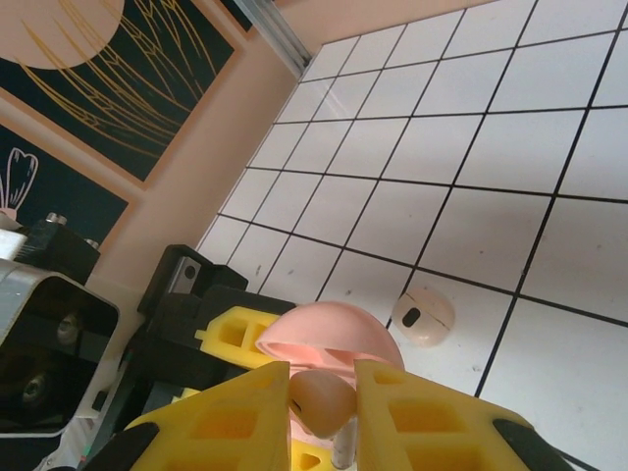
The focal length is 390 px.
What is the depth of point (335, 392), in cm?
9.1
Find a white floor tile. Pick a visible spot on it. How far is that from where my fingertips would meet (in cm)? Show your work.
Where the fingertips would meet: pixel (322, 382), depth ~ 9.3 cm
White floor tile: pixel (397, 220), depth ~ 43.9 cm
Ahead = object depth - fingertip depth = 43.9 - 9.3 = 34.6 cm
Right of the fingertips ~ 9.3 cm
Down from the fingertips ~ -5.6 cm
Total distance = sqrt(ahead**2 + right**2 + down**2) = sqrt(34.6**2 + 9.3**2 + (-5.6)**2) = 36.3 cm
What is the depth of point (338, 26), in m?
0.710
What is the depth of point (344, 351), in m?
0.110
